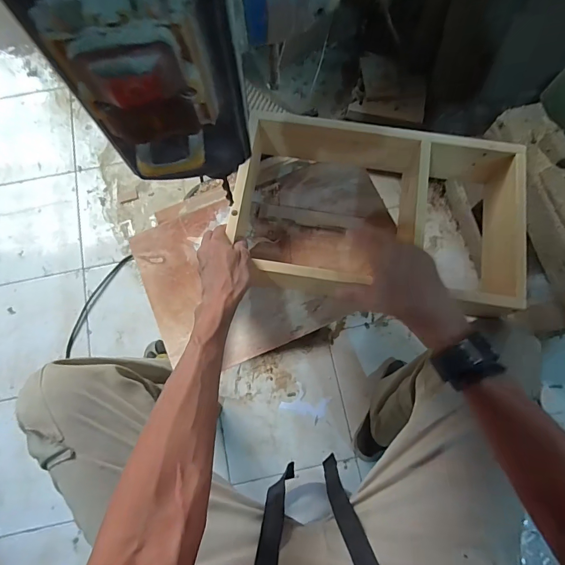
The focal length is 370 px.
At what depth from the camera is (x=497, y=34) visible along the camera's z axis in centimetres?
92.9

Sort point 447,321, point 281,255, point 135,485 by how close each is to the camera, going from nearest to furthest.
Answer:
point 135,485
point 447,321
point 281,255

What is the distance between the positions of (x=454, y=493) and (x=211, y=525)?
308 millimetres

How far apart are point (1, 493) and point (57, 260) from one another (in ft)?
1.868

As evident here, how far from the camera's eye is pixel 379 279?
413 millimetres

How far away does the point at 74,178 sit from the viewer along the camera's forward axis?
42.11 inches

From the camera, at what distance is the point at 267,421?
2.927ft

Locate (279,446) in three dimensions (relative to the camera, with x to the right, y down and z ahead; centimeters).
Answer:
(-0.7, 38.4, 87.4)

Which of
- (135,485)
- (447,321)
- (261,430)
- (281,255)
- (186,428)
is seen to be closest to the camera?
(135,485)

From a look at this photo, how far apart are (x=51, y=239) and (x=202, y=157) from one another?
3.431ft

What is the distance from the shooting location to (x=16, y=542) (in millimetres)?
876

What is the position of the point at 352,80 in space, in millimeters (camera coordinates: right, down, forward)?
(211, -610, 1129)

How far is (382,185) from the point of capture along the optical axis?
2.754 feet

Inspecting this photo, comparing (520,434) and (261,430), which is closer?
(520,434)

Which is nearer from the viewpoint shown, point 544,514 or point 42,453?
point 544,514

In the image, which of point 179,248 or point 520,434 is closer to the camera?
point 520,434

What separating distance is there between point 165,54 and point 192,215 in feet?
1.582

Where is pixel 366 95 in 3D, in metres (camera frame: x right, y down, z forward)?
(0.234, -0.523, 1.045)

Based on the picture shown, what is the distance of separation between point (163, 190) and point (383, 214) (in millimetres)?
687

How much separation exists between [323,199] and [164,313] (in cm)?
29.8

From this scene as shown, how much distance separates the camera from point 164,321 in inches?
21.35

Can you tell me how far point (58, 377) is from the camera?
45.1 centimetres

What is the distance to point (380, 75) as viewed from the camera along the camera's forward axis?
3.537 ft
